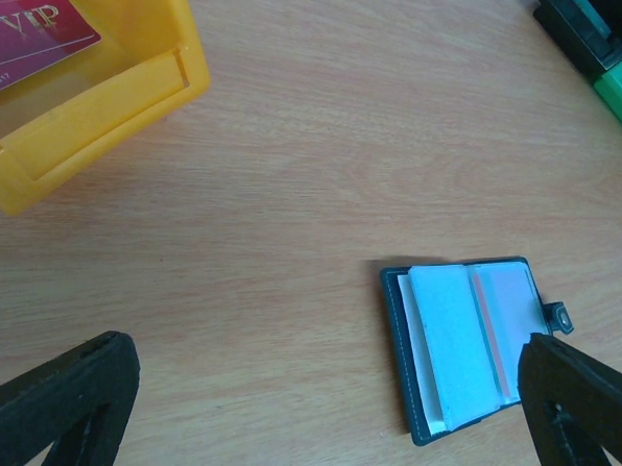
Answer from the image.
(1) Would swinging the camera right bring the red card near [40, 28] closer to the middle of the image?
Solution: no
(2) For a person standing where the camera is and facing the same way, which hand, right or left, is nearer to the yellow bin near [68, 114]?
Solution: left
